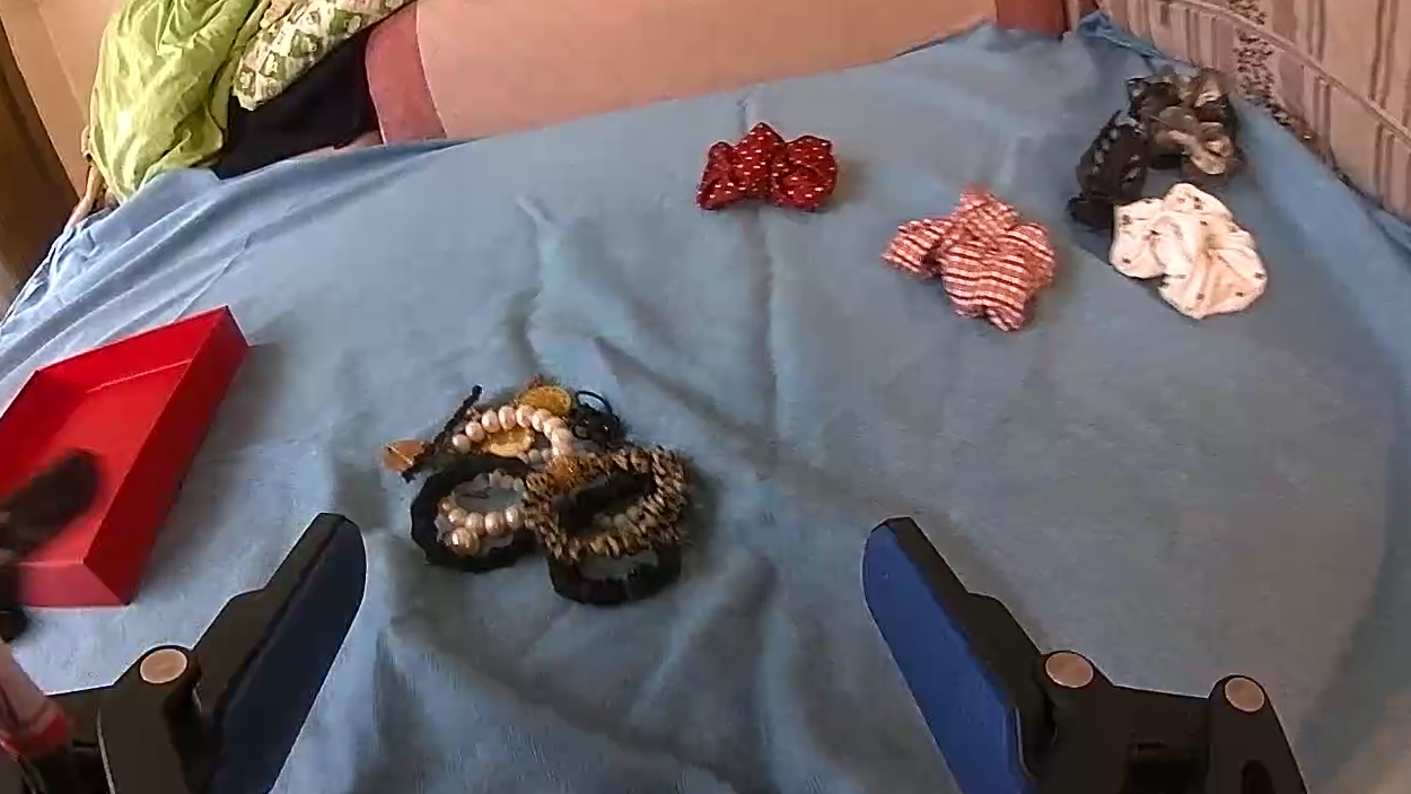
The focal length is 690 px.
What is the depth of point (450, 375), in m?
0.374
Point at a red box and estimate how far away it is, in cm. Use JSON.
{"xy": [139, 400], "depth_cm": 43.1}
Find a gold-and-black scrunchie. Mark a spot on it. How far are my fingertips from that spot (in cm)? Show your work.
Where the fingertips would meet: pixel (618, 521), depth ≈ 12.9 cm
Gold-and-black scrunchie: pixel (610, 512), depth ≈ 26.2 cm
Ahead = object depth - fingertip depth = 26.2 - 12.9 = 13.3 cm
Right of the fingertips ≈ -0.2 cm
Down from the fingertips ≈ 3.4 cm
Straight-line distance = sqrt(ahead^2 + right^2 + down^2) = sqrt(13.3^2 + (-0.2)^2 + 3.4^2) = 13.7 cm
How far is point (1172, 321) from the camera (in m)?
0.253
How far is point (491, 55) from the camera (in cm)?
71.0
